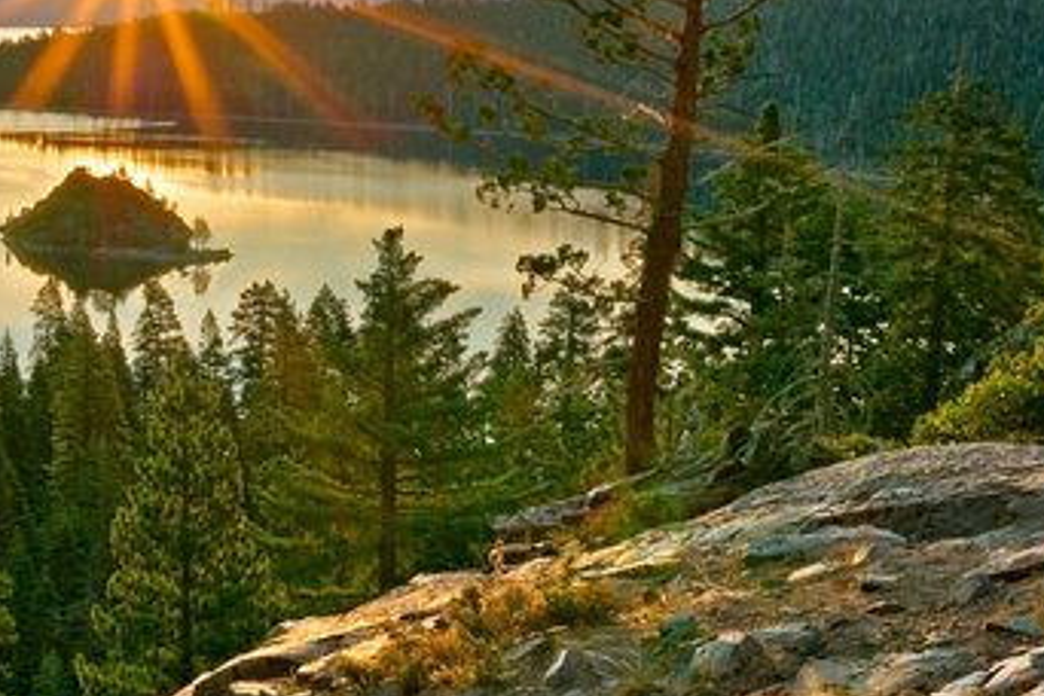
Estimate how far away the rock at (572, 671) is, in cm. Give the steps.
Endpoints: (543, 673), (596, 673)
Actual size ≈ 34.0 cm
Size in the image = 596 - 543 = 53 px
Focal length ≈ 1480 px
Depth = focal length × actual size / size in the image = 1480 × 34.0 / 53 = 949.4 cm
